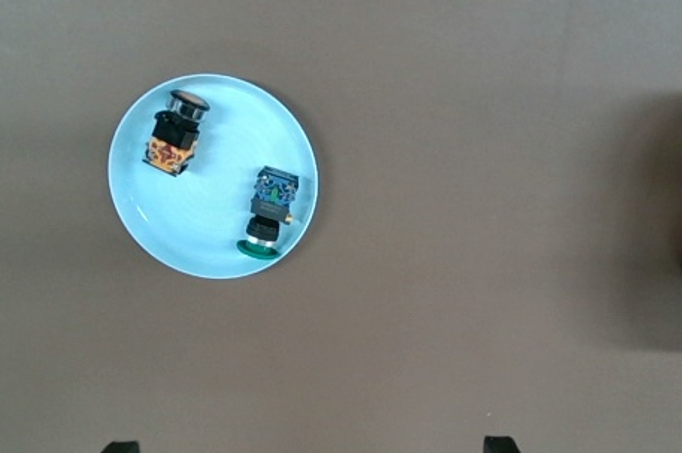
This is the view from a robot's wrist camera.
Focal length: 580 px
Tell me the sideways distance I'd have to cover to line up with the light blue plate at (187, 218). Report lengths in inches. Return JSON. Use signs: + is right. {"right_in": -5.7}
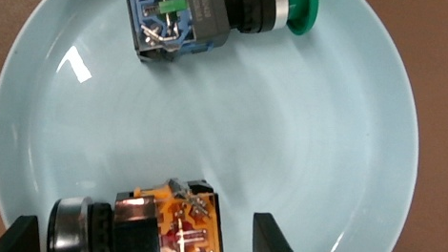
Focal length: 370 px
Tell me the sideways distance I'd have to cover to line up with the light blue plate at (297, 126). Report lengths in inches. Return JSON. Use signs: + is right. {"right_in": 2.8}
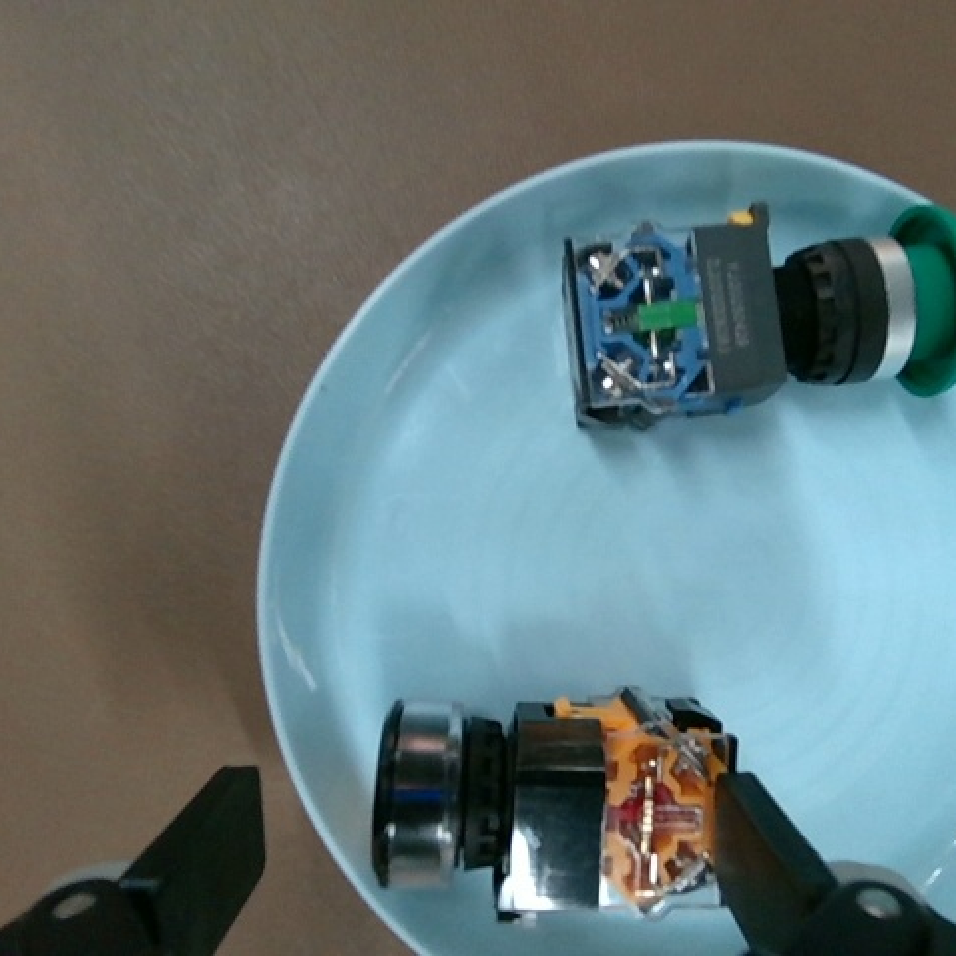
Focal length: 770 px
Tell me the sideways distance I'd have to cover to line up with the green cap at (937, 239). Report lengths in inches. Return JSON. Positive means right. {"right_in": 3.4}
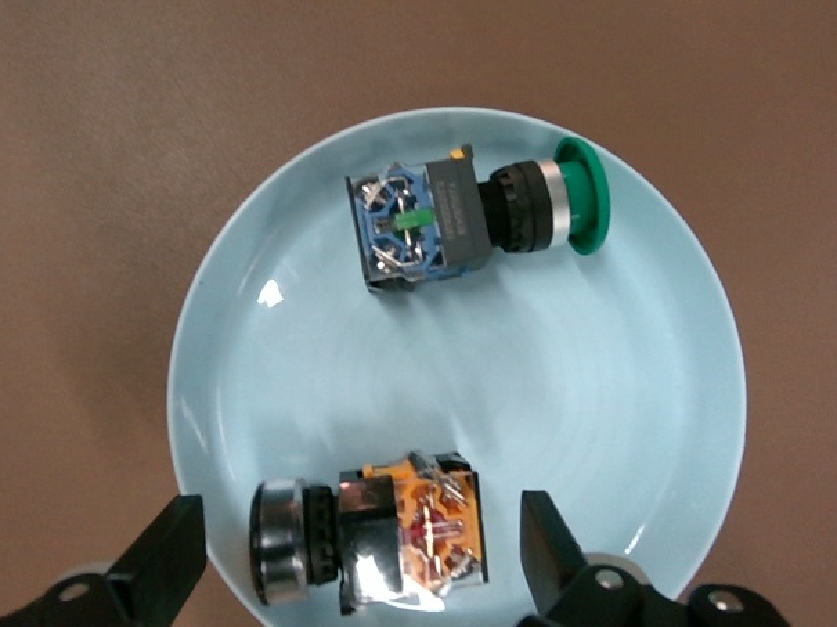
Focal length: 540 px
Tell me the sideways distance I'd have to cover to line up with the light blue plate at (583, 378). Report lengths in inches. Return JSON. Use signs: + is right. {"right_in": 2.9}
